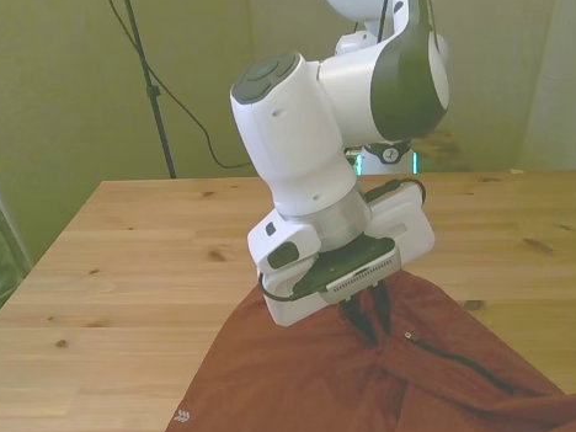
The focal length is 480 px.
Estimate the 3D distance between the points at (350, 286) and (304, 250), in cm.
8.7
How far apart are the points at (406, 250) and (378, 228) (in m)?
0.048
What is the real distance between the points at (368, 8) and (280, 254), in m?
0.333
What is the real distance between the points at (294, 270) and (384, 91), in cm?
19.7
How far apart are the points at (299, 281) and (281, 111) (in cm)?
19.3
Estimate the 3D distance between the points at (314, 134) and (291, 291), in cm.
18.0
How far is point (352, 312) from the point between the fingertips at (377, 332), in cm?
6.2
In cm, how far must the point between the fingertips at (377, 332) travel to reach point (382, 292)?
7.0
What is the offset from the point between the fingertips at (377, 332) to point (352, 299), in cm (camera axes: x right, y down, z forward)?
-3.4, -5.0, -4.7
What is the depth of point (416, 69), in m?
0.434
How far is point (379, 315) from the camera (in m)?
0.570
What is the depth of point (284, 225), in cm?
48.1
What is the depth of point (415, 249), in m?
0.533
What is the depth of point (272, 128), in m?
0.410
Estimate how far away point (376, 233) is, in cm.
51.3
